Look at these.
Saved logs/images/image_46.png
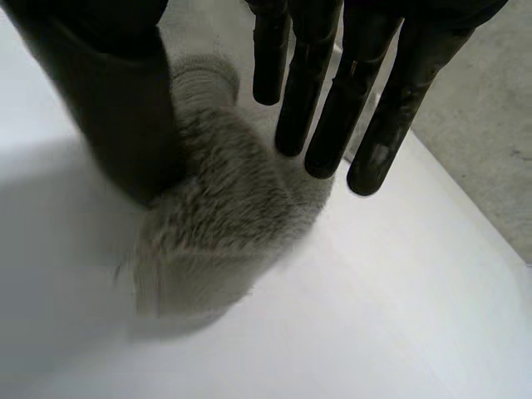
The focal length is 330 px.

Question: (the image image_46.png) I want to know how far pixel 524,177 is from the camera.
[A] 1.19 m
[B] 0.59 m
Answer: B

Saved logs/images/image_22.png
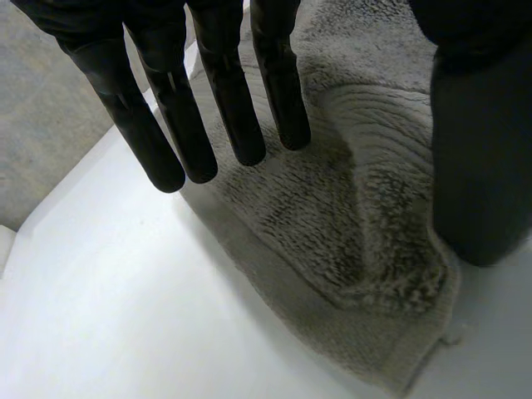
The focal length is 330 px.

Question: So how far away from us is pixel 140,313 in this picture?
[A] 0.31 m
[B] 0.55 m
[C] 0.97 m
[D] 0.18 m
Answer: D

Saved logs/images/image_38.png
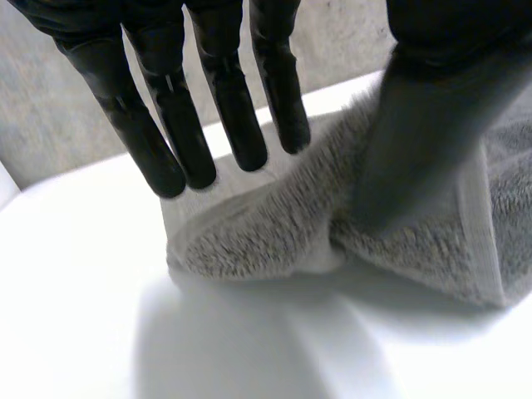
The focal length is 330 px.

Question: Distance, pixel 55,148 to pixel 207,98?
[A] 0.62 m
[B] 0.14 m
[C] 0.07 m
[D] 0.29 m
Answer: D

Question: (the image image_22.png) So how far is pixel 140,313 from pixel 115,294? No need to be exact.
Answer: 0.04 m

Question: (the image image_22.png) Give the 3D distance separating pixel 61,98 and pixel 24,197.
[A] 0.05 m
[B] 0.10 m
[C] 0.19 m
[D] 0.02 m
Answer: C

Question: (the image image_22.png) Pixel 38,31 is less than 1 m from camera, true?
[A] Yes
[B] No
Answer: A

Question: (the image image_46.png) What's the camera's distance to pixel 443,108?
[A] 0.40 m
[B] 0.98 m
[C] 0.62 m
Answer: C

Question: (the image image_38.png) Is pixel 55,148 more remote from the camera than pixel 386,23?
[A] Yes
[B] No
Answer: B

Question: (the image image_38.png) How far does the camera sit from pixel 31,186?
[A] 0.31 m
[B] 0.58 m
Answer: B

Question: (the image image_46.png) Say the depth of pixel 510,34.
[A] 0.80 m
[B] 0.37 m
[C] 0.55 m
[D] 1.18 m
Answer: C

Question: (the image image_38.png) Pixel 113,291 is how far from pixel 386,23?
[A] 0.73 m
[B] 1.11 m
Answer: A

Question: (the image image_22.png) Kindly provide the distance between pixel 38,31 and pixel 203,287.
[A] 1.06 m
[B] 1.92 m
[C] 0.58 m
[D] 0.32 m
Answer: C

